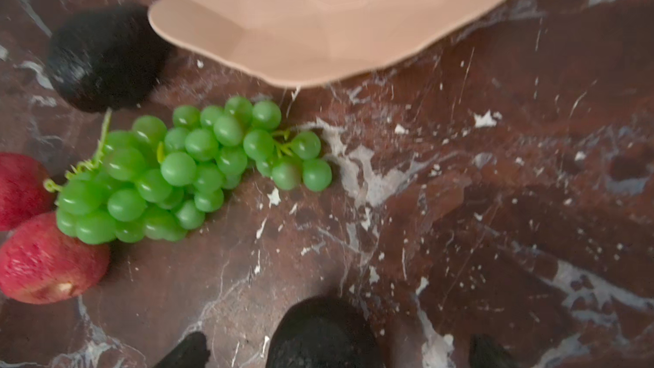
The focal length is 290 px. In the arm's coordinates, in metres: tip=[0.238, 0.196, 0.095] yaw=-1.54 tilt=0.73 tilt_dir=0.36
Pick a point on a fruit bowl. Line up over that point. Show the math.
Fruit bowl: at (308, 0)
Where the gripper would land: (372, 300)
Gap right in the picture ≈ -0.038 m
Gap up in the picture ≈ 0.197 m
Picture right, in the arm's axes = (cos(yaw), sin(yaw)) = (cos(-1.54), sin(-1.54)) = (0.031, -1.000)
Picture up, in the arm's axes = (-sin(yaw), cos(yaw)) = (1.000, 0.031)
Move = gap right × picture right + gap up × picture up = -0.038 × (0.031, -1.000) + 0.197 × (1.000, 0.031) = (0.196, 0.044) m
Target = tip + move = (0.238, 0.196) + (0.196, 0.044) = (0.434, 0.240) m
Distance to move = √(0.196² + 0.044²) = 0.201 m
Already lined up (within 0.02 m)? 0.201 ≥ 0.02, so no
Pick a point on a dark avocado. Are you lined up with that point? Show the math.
Dark avocado: at (108, 53)
Where the gripper would land: (372, 300)
Gap right in the picture ≈ -0.173 m
Gap up in the picture ≈ 0.156 m
Picture right, in the arm's axes = (cos(yaw), sin(yaw)) = (cos(-1.54), sin(-1.54)) = (0.031, -1.000)
Picture up, in the arm's axes = (-sin(yaw), cos(yaw)) = (1.000, 0.031)
Move = gap right × picture right + gap up × picture up = -0.173 × (0.031, -1.000) + 0.156 × (1.000, 0.031) = (0.151, 0.178) m
Target = tip + move = (0.238, 0.196) + (0.151, 0.178) = (0.389, 0.374) m
Distance to move = √(0.151² + 0.178²) = 0.233 m
Lined up (within 0.02 m)? 0.233 ≥ 0.02, so no
